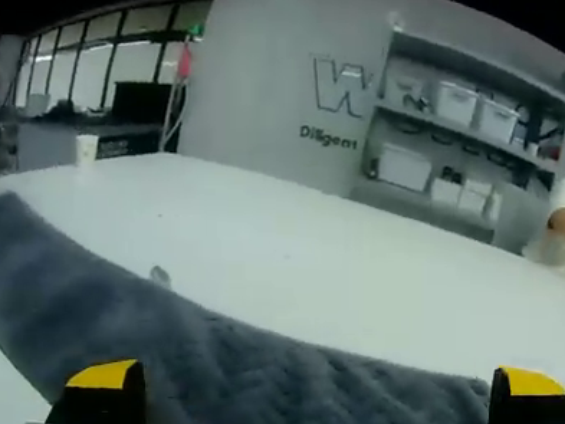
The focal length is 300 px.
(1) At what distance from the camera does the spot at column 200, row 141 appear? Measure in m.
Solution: 2.779 metres.
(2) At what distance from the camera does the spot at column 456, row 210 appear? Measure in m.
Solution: 1.980 metres.
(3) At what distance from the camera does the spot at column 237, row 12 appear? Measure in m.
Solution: 2.420 metres.
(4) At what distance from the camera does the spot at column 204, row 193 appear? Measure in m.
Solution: 0.704 metres.
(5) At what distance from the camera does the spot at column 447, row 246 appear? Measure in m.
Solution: 0.713 metres.
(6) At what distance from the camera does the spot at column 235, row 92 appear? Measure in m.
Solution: 2.630 metres.
